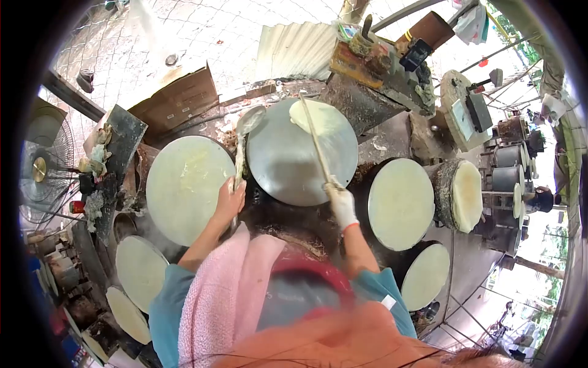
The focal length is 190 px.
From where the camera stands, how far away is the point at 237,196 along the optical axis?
41.6cm

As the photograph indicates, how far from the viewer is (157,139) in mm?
1100

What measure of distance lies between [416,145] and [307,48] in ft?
4.025

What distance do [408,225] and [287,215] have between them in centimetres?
86.6

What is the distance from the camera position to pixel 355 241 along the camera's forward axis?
499 mm

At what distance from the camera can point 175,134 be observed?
3.812ft

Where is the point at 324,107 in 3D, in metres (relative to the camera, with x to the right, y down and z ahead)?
(0.057, -0.316, 0.621)

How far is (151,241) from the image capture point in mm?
503

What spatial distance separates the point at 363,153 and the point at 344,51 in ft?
3.322

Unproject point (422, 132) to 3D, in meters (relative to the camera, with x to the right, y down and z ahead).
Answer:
(1.017, -0.565, 1.388)

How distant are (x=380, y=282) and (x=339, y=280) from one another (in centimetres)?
13.2

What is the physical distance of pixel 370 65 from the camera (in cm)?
52.4

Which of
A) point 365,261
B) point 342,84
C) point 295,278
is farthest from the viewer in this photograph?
point 342,84

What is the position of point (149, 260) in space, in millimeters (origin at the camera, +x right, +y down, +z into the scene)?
(-604, 246, 495)

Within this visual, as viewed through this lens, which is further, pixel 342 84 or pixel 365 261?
pixel 342 84

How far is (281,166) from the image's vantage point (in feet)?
1.984

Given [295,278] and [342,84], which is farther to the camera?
[342,84]

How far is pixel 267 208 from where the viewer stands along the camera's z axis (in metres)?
1.319

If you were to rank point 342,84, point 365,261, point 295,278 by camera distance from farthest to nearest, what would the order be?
point 342,84, point 365,261, point 295,278

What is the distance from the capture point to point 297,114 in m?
0.601

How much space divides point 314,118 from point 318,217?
92.4cm

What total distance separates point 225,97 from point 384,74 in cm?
117.1
